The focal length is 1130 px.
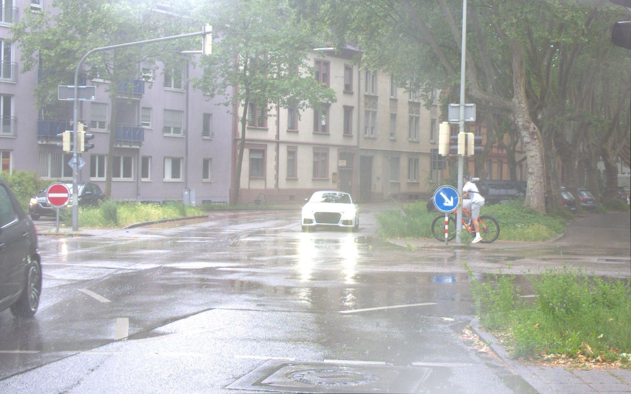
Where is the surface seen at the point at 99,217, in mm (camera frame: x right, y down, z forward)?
(-6790, 783, 35656)

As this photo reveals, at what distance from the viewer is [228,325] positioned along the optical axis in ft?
36.6

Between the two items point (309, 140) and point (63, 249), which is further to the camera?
point (309, 140)

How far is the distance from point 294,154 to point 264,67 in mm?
14126

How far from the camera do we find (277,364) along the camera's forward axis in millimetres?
9052

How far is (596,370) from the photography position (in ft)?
29.8

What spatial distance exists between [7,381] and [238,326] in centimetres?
345

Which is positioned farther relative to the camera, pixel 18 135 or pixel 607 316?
pixel 18 135

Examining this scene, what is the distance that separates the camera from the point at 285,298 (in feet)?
44.0

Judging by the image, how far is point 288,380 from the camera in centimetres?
837

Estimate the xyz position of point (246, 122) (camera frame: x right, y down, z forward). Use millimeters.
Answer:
(-4356, -4545, 73169)

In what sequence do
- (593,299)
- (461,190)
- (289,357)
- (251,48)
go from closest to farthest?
(289,357) < (593,299) < (461,190) < (251,48)

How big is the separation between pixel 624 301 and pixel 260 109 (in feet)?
211

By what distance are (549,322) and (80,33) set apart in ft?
172

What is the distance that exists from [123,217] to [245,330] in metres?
24.9

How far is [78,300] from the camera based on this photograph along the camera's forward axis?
29848mm

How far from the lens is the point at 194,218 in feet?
146

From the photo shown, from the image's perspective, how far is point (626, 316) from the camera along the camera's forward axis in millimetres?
10979

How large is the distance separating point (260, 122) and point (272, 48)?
12.6 meters

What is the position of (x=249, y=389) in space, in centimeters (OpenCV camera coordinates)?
(-45, 137, 787)

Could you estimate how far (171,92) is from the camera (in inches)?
2630

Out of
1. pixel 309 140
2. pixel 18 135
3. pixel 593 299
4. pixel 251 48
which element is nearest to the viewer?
pixel 593 299
